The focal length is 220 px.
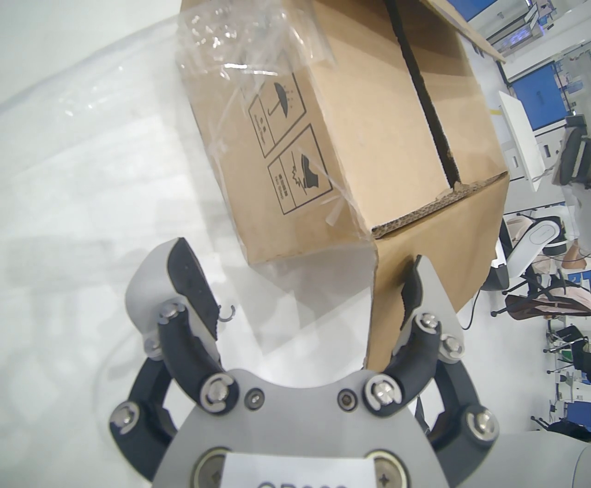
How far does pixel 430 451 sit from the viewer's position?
4.7 cm

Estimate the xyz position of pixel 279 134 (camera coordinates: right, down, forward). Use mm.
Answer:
(-12, -63, 125)

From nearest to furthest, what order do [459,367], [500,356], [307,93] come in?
1. [459,367]
2. [307,93]
3. [500,356]

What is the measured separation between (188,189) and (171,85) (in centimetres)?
11.0

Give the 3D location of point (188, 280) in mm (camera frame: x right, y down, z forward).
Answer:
(-50, 16, 97)

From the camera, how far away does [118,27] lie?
0.19 m

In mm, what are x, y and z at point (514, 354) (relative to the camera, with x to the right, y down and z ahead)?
(2377, 1233, 2278)

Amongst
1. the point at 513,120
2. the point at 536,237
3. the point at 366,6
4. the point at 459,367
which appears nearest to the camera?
the point at 459,367

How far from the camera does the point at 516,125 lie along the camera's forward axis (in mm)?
1219

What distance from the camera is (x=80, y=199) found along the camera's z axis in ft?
0.54

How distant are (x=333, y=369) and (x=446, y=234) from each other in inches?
8.50

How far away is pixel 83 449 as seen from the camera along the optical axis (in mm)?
142

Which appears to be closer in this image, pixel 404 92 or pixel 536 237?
pixel 404 92

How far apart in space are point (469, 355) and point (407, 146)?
241.0 cm

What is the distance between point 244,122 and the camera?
15.1 cm

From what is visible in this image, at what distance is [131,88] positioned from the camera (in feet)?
0.64

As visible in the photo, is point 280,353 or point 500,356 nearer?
point 280,353

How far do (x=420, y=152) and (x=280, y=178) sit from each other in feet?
0.32

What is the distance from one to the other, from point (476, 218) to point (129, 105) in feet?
1.07

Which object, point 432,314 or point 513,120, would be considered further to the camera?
point 513,120

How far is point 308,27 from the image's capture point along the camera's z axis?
0.10m

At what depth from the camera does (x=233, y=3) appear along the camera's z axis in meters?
0.12

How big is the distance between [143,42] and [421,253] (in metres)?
0.32
